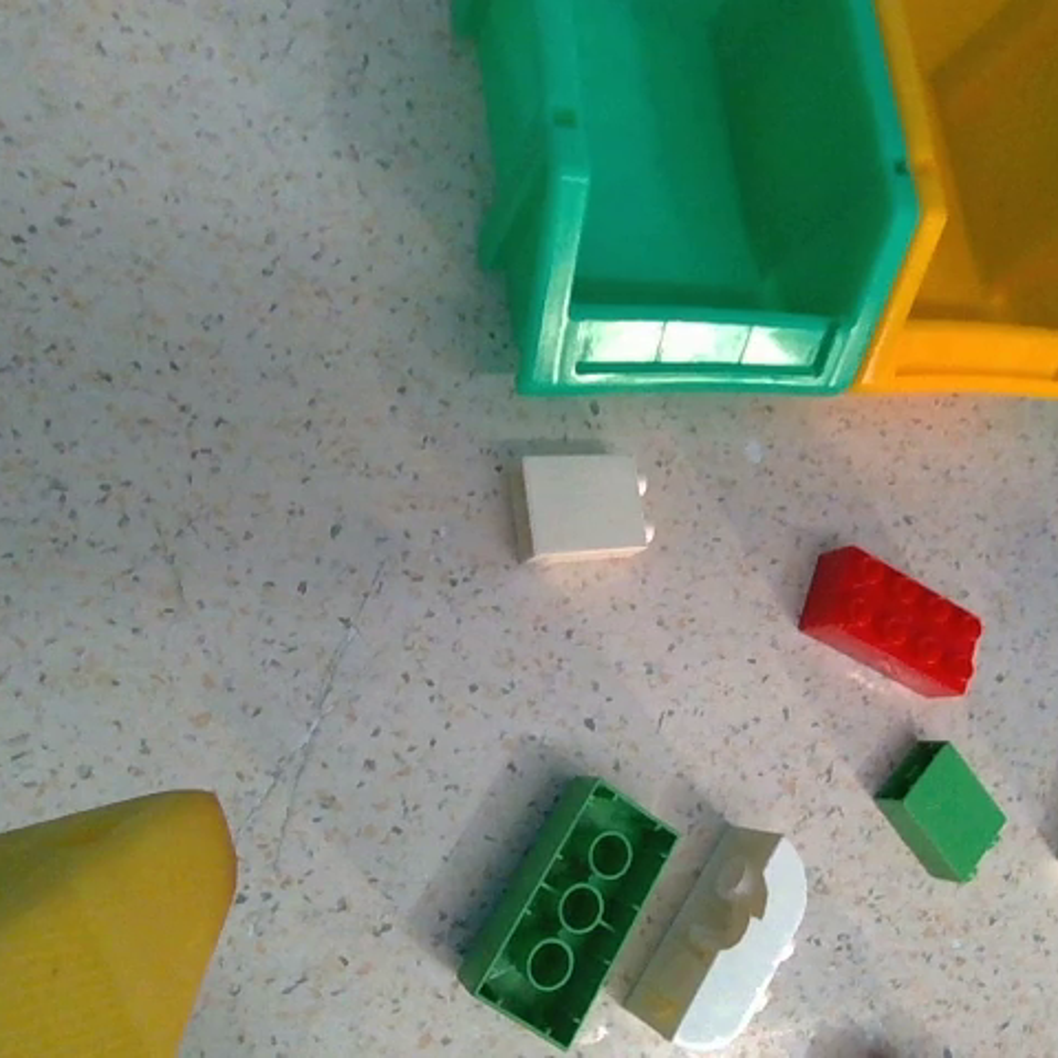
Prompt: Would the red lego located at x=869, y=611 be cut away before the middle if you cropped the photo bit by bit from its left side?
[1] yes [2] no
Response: 2

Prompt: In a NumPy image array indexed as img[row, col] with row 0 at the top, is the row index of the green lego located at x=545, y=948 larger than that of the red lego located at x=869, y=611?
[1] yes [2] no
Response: 1

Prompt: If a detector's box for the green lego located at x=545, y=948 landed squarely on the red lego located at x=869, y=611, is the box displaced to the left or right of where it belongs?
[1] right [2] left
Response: 1

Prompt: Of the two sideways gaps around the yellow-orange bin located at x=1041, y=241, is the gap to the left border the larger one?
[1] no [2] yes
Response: 2

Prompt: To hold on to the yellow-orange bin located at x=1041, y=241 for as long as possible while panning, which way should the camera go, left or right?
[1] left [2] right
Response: 2

